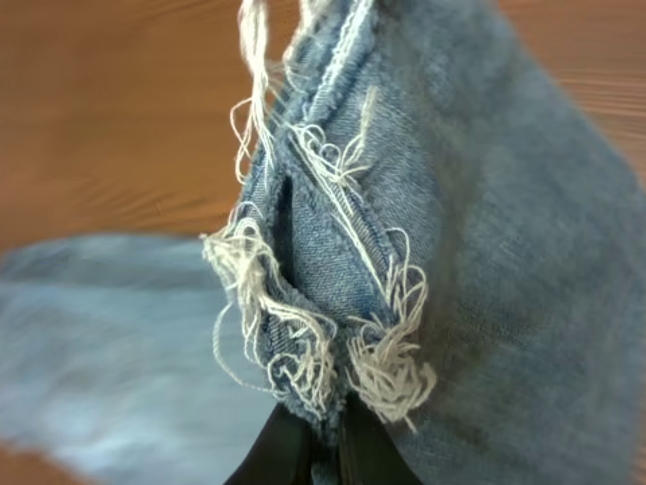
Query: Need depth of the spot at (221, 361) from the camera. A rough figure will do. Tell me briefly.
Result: About 40 cm from the camera.
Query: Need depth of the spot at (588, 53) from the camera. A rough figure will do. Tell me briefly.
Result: About 32 cm from the camera.
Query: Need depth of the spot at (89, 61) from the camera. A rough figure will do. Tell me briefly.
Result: About 54 cm from the camera.
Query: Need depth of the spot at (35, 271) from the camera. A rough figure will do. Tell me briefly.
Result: About 52 cm from the camera.
